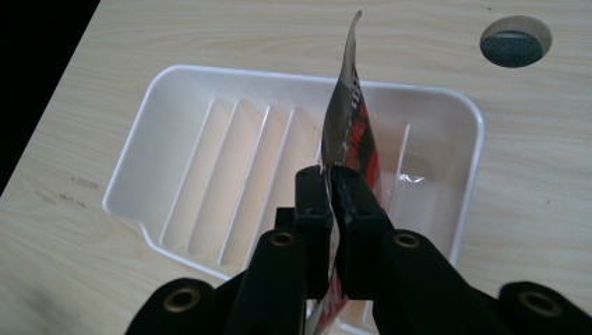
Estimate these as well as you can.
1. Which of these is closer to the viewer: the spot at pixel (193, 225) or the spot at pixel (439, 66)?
The spot at pixel (193, 225)
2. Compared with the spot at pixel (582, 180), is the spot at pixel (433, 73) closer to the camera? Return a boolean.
False
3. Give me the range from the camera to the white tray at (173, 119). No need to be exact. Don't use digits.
Twenty-five centimetres
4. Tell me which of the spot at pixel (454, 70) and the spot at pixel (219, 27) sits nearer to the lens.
The spot at pixel (454, 70)
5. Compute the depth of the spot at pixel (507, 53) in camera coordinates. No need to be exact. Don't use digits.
Twenty-five centimetres
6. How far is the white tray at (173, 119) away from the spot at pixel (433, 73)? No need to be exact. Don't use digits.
Twenty-three centimetres
